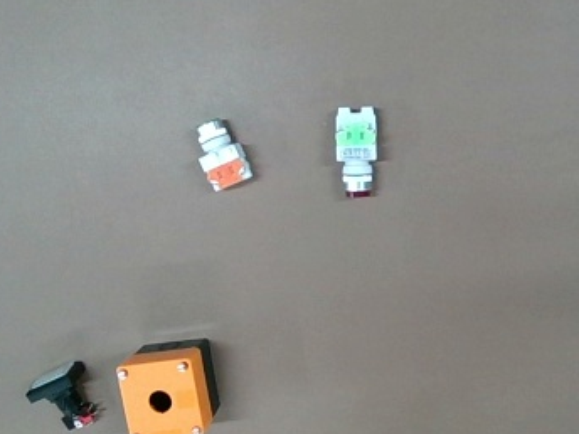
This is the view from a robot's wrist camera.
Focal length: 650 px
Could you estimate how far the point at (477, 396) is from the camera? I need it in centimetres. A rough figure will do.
64 centimetres

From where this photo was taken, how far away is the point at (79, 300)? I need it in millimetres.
688 millimetres

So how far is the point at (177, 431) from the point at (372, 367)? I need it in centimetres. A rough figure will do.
20 centimetres

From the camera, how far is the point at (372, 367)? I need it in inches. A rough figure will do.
26 inches

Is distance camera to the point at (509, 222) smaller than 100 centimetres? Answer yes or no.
Yes

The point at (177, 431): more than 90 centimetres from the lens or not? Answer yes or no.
No

